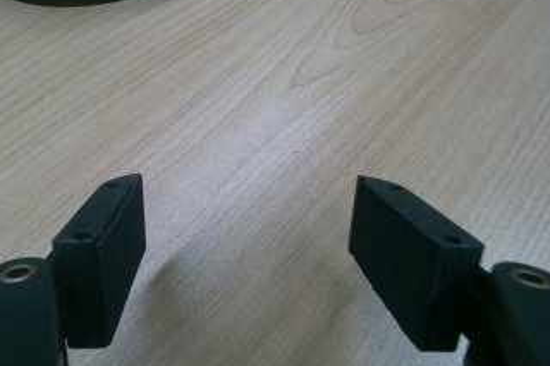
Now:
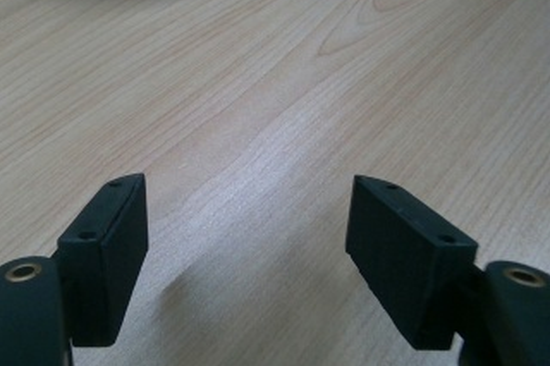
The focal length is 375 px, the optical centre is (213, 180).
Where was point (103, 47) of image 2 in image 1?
[49, 72]
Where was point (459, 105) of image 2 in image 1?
[446, 150]
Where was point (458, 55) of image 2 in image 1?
[443, 89]
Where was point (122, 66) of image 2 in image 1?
[70, 96]
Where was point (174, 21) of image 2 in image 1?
[131, 41]
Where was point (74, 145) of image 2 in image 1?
[10, 198]
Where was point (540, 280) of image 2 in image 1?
on the gripper
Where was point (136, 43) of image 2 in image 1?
[87, 68]
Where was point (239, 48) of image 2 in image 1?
[204, 76]
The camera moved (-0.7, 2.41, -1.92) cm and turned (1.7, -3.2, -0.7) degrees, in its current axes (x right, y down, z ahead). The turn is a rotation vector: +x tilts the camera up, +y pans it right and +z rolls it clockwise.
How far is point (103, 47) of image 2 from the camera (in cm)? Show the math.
Same point in image 1: (49, 72)
Lens distortion: small
With the camera's turn undone = (49, 72) rotated by (-1.7, 3.2, 0.7) degrees = (76, 84)
Shift in y = 84 − 47 = 37 px
Pixels from centre = 84 − 180 = -96 px
Depth = (focal length × move down − pixels from centre × move ahead) / shift = (375 × 2.41 − (-96) × (-1.92)) / 37 = (903.75 − 184.32) / 37 = 719.43 / 37 = 19.4 cm
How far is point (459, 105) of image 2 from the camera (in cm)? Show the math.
Same point in image 1: (446, 150)
Lens distortion: small
With the camera's turn undone = (446, 150) rotated by (-1.7, 3.2, 0.7) degrees = (476, 163)
Shift in y = 163 − 105 = 58 px
Pixels from centre = 163 − 180 = -17 px
Depth = (focal length × move down − pixels from centre × move ahead) / shift = (375 × 2.41 − (-17) × (-1.92)) / 58 = (903.75 − 32.64) / 58 = 871.11 / 58 = 15.0 cm
